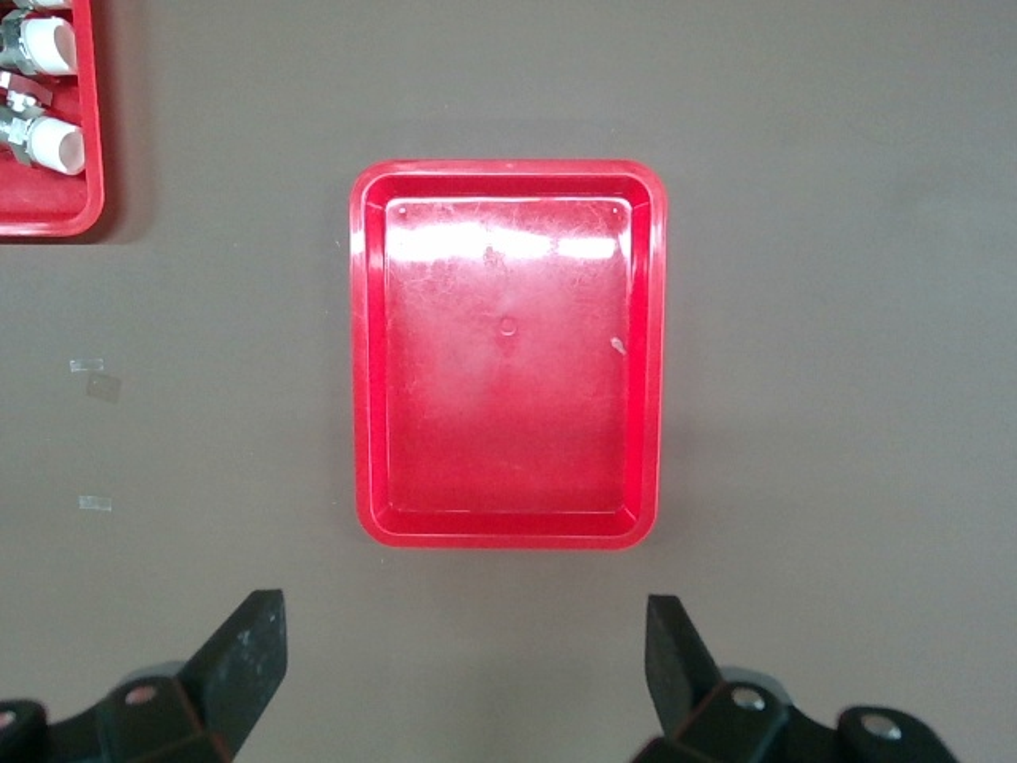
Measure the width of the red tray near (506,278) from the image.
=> 0.263 metres
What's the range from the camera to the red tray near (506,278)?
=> 0.545 metres
